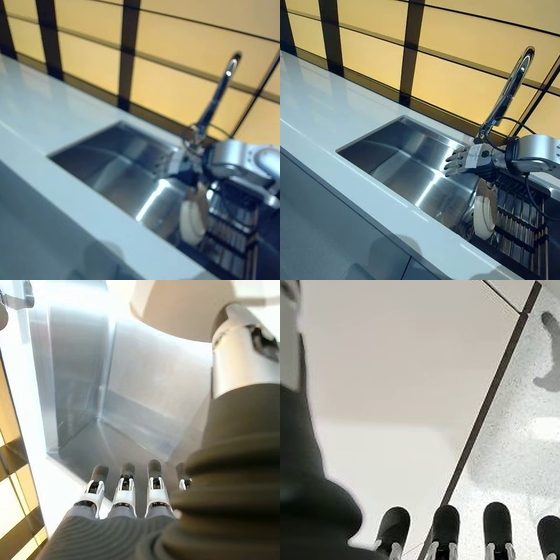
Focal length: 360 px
Query: Figure out the depth difference between the point at (494, 406) and the closer point at (330, 465)
Result: 27 cm.
Query: How far into the scene is the point at (328, 295), counting from the camera?
Result: 26 cm.
Query: The point at (489, 357) or the point at (447, 303): which one is nearer the camera?
Result: Closer: the point at (447, 303)
Query: How far is the point at (480, 285) from where the picture was taken?
Result: It's about 40 cm away.
Query: Depth reading at the point at (456, 305)?
Result: Roughly 38 cm.
Query: distance from the point at (489, 357) to the point at (480, 285)?
Result: The distance is about 12 cm.
Query: Say how far the point at (456, 305) is from the point at (328, 295).
Result: Close to 16 cm.
